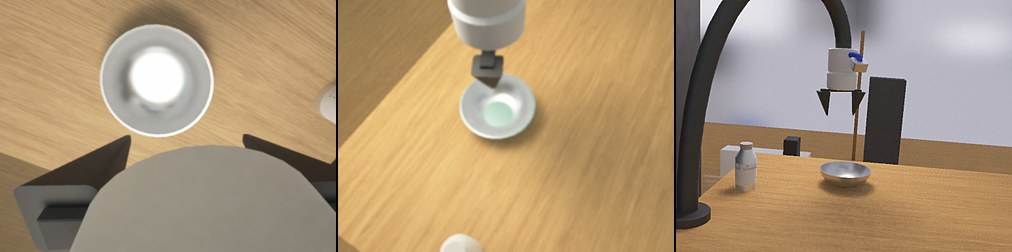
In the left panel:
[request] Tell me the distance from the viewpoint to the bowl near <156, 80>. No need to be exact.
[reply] 12 inches.
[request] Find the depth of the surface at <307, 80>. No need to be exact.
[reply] 12 inches.
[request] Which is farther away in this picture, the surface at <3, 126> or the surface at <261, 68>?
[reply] The surface at <3, 126>.
